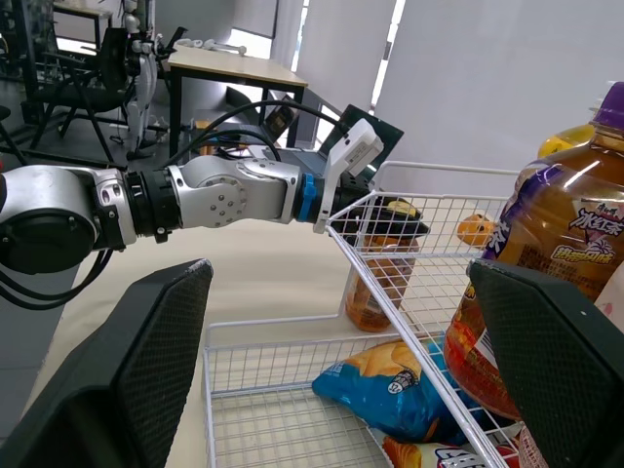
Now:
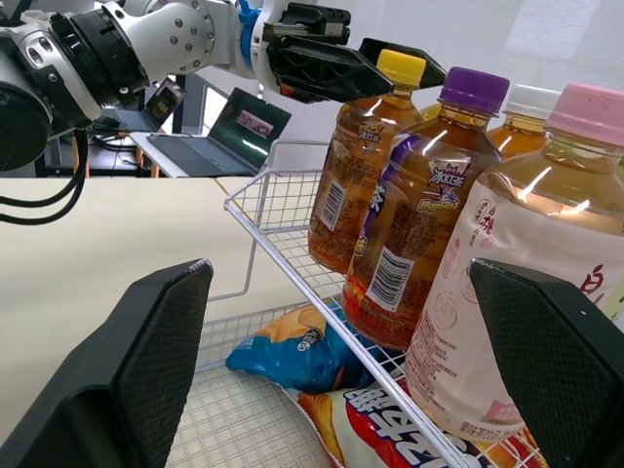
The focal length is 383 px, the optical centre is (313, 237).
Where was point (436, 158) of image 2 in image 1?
[584, 197]
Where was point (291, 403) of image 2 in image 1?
[374, 443]
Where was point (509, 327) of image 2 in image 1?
on the gripper
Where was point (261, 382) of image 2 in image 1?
[346, 413]
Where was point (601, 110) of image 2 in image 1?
out of view
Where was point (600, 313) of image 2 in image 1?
on the gripper
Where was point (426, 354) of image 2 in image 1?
hidden
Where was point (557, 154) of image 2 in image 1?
out of view
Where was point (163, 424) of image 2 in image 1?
on the gripper
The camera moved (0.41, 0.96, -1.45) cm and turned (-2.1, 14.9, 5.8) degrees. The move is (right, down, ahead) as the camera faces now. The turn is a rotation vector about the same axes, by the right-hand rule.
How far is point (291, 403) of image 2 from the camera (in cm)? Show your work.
In image 1: (374, 443)
Lens distortion: small
Without the rotation = (374, 443) rotated by (2.1, -14.9, -5.8) degrees = (293, 421)
Shift in y = 421 − 403 = 18 px
Pixels from centre = 421 − 237 = 184 px
Depth = (focal length × move down − pixels from centre × move ahead) ÷ shift = (383 × 0.96 − 184 × (-1.45)) ÷ 18 = (367.68 − (-266.8)) ÷ 18 = 634.48 ÷ 18 = 35.2 cm
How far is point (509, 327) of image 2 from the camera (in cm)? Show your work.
In image 1: it moves with the camera, so can't triangulate
Depth by eye ≈ 8.4 cm
